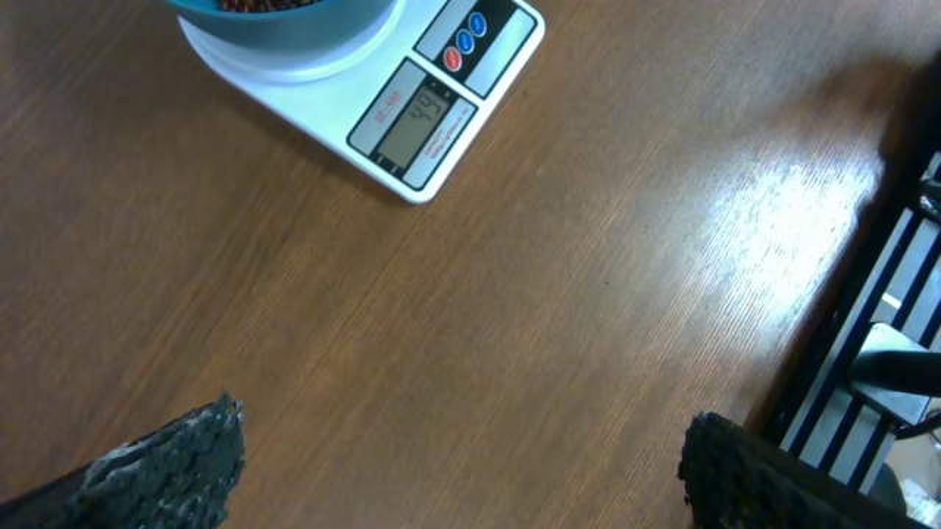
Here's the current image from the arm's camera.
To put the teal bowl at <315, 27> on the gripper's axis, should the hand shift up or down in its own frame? up
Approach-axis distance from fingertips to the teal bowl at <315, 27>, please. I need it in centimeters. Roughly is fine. 20 centimeters
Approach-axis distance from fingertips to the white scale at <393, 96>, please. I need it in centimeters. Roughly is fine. 24 centimeters
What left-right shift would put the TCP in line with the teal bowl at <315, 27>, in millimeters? 78 millimeters to the left
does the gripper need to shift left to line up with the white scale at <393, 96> yes
